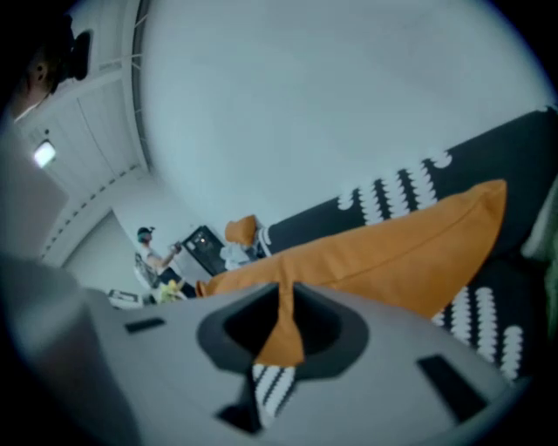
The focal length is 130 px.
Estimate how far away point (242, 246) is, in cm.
79.3
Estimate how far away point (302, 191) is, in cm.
48.1
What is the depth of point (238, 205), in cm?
80.5
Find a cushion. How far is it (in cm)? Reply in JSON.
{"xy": [241, 231], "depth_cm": 75.4}
